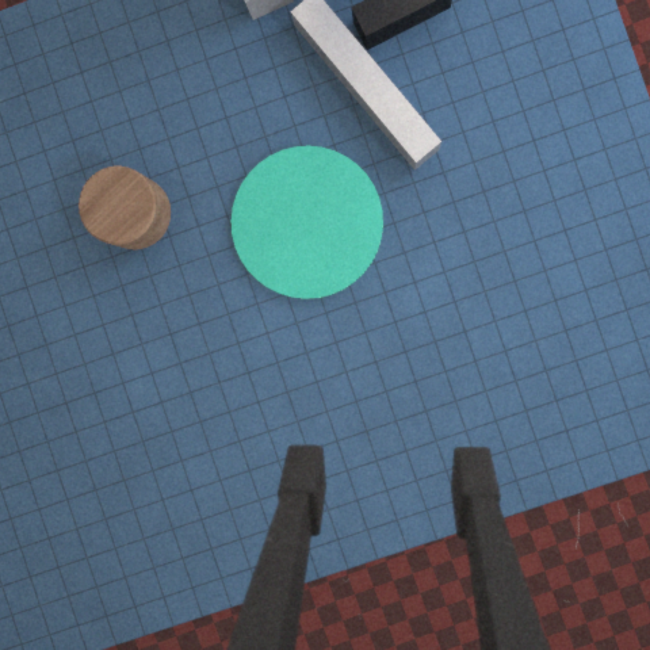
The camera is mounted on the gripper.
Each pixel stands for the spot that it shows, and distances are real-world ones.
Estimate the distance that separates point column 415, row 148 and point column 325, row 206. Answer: 0.068 meters
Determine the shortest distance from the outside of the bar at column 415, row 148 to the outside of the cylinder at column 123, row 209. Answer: 0.137 meters
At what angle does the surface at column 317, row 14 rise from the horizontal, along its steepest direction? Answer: 0 deg
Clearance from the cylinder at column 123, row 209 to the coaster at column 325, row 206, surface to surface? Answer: 0.042 meters
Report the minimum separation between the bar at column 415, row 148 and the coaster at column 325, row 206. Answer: 0.027 meters
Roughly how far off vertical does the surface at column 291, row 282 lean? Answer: 90 deg
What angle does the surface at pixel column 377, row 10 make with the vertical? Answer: 90 deg
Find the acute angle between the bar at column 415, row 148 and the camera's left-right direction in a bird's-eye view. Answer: 50 deg
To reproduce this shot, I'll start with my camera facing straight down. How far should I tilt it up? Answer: 7 deg
